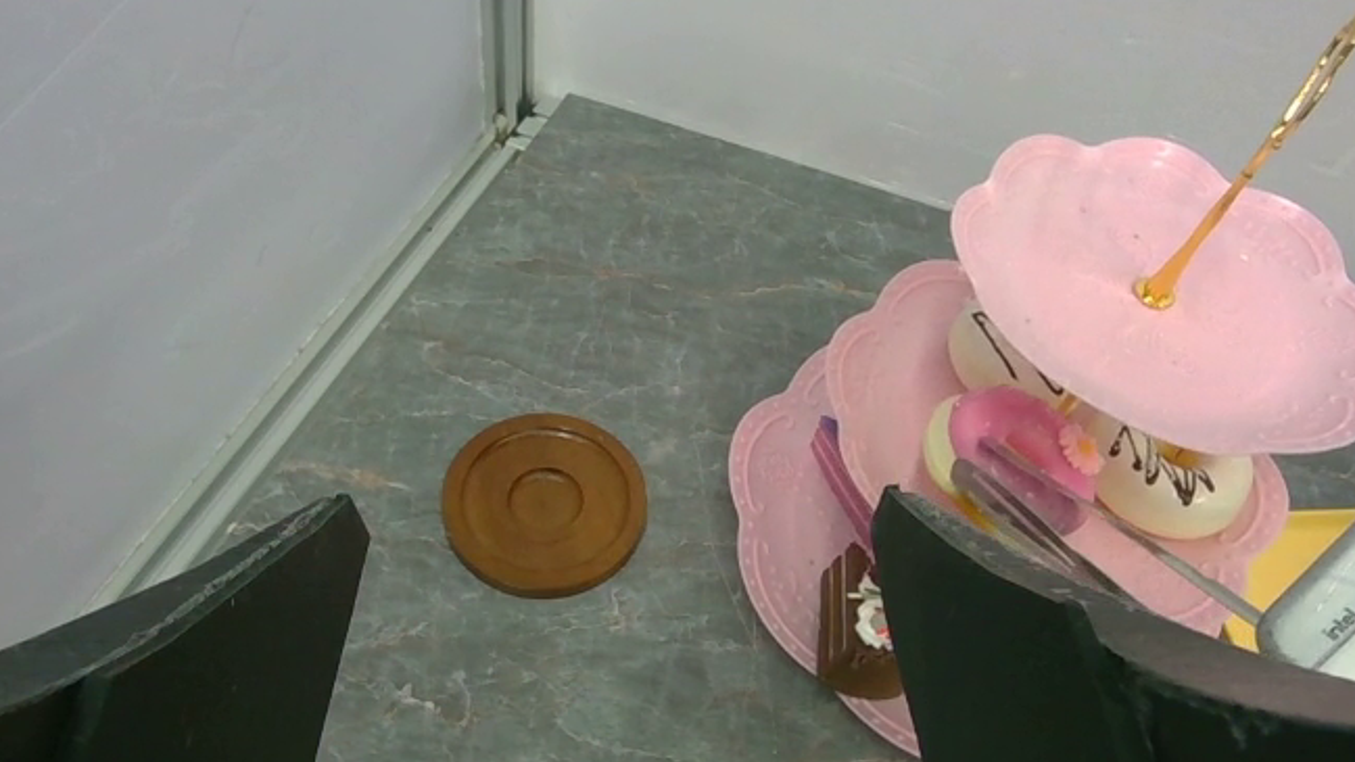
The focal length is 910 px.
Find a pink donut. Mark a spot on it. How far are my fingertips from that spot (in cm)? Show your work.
Where the fingertips would meet: at (617, 518), depth ≈ 14.9 cm
Pink donut: at (1003, 414), depth ≈ 38.1 cm
Forward = object depth − fingertip depth = 38.1 − 14.9 = 23.2 cm
Right of the fingertips ≈ 16.0 cm
Down from the fingertips ≈ -1.5 cm
Straight-line distance = √(forward² + right² + down²) = √(23.2² + 16.0² + (-1.5)²) = 28.2 cm
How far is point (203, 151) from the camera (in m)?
0.453
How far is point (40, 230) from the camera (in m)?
0.377
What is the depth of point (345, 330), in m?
0.617
